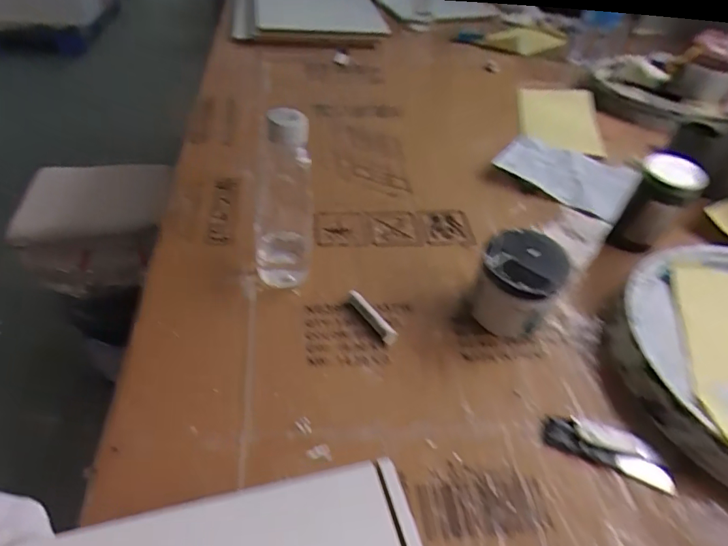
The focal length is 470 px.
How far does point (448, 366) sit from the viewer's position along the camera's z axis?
457 mm

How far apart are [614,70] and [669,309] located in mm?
551

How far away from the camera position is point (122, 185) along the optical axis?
836 mm

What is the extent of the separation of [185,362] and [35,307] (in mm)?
1030

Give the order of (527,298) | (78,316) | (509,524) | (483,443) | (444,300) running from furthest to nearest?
1. (78,316)
2. (444,300)
3. (527,298)
4. (483,443)
5. (509,524)

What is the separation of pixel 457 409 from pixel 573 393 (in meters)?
0.112

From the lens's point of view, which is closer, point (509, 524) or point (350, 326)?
point (509, 524)

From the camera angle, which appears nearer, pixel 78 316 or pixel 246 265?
pixel 246 265

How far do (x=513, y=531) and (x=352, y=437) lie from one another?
137mm

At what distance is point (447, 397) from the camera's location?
0.431m

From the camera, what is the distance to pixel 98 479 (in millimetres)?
347

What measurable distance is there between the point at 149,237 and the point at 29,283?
0.566 metres

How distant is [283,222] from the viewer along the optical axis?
513mm

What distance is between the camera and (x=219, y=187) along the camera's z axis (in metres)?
0.603

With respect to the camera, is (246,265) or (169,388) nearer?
(169,388)

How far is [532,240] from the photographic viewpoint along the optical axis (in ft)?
1.558

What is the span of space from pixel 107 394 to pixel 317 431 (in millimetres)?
1085

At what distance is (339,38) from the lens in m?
0.785

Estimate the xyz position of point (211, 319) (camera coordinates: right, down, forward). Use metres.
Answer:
(-0.150, 0.046, 0.454)

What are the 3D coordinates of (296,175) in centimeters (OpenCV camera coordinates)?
(-6.4, -9.1, 43.6)

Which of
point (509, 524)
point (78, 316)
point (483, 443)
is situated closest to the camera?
point (509, 524)

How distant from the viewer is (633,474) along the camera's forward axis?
39.6 cm

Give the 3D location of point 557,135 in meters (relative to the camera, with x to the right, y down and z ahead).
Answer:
(0.323, -0.231, 0.815)
